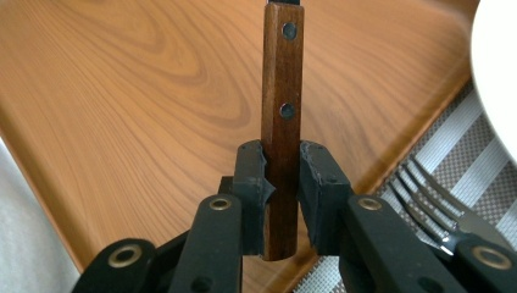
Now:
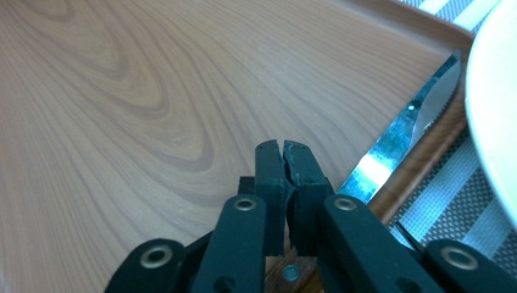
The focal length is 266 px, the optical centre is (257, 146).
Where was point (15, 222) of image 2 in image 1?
[85, 176]
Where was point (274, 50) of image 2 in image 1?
hidden
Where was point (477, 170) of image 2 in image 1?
[480, 116]
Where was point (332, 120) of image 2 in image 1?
[352, 79]
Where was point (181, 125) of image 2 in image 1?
[219, 90]
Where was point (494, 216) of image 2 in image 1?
[493, 153]
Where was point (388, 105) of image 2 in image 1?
[402, 65]
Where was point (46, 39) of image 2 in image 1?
[86, 20]
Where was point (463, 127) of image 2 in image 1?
[468, 79]
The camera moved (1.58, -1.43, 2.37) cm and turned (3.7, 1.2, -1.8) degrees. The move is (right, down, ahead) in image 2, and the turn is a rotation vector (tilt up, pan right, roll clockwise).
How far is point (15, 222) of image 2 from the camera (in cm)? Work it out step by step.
Match in image 1: (85, 176)
Lens distortion: small
With the camera's turn undone = (85, 176) rotated by (-3.7, -1.2, 1.8) degrees = (74, 188)
Disparity in x = 74 - 15 = 59 px
Pixels from centre = 74 - 257 = -183 px
Depth = (focal length * move right - pixels from centre * move ahead) / disparity = (266 * 1.58 - (-183) * 2.37) / 59 = (420.28 - (-433.71)) / 59 = 853.99 / 59 = 14.5 cm
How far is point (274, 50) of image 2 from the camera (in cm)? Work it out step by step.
Match in image 1: hidden, so can't triangulate
Depth by eye ~ 16.6 cm
